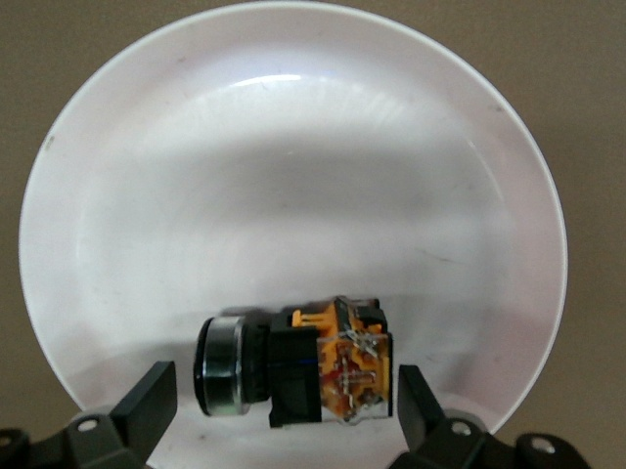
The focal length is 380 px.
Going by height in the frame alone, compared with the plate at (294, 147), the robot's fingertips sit lower.
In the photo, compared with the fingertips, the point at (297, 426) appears lower.
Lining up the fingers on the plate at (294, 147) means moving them 0.3 cm to the right and 9.4 cm up.
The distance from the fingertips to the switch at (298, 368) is 4.3 cm.
